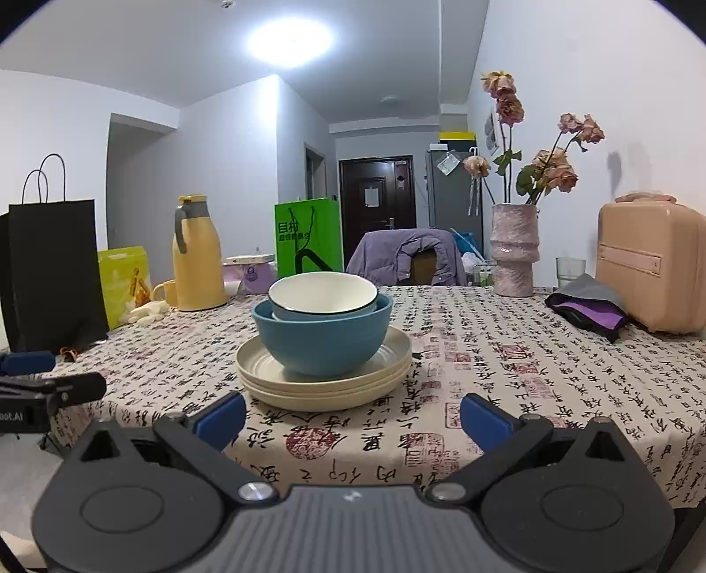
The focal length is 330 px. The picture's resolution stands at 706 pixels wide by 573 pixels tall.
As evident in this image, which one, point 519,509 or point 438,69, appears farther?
point 438,69

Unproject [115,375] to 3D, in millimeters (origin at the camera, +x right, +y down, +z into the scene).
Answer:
(-370, 88, 406)

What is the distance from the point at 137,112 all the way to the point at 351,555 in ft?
13.532

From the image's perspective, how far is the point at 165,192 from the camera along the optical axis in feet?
10.882

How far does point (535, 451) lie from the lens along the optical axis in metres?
0.072

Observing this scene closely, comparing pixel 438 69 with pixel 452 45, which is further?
pixel 438 69

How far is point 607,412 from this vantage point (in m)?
0.246

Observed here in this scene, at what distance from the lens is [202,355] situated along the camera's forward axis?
0.488m

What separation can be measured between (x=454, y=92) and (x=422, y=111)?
1.124 m

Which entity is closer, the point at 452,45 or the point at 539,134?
the point at 539,134

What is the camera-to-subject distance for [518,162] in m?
1.708

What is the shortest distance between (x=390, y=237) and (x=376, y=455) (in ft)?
4.748

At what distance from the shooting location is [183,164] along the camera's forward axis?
3188 millimetres

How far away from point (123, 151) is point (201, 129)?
1.443 metres

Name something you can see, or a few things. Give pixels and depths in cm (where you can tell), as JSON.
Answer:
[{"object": "white bowl", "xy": [321, 292], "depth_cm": 38.2}, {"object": "bench", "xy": [507, 366], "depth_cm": 39.2}, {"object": "blue bowl", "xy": [324, 339], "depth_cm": 29.3}, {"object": "vase", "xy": [514, 251], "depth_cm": 76.2}, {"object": "pink case", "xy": [649, 269]}, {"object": "folded cloth", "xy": [587, 308], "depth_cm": 49.7}]

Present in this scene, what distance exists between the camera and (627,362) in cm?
34.1

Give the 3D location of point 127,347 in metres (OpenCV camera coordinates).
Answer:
(-0.449, 0.056, 0.540)

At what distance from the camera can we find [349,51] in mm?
2446
